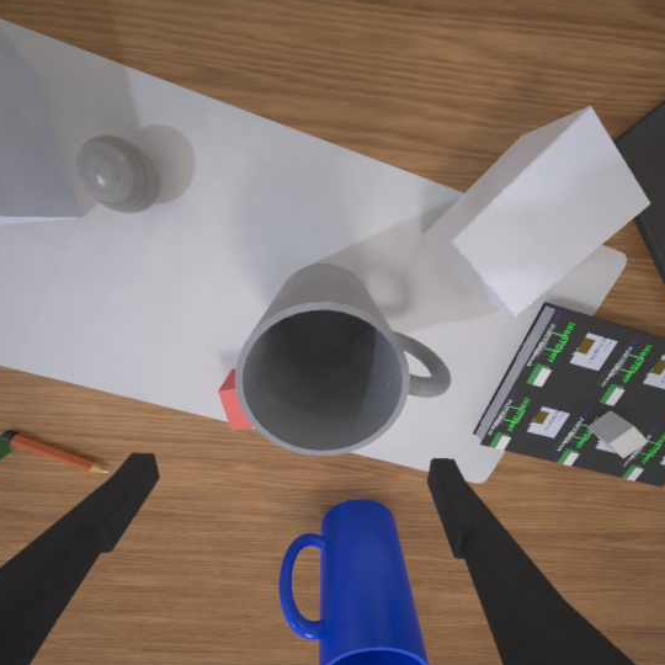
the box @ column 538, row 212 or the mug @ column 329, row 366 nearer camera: box
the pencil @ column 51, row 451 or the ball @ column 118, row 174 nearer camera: ball
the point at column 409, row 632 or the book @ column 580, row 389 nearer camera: point at column 409, row 632
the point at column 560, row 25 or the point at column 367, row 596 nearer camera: point at column 560, row 25
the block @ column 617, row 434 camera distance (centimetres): 23
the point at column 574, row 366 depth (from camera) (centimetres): 23
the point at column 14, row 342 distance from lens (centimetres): 23
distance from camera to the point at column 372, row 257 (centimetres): 21
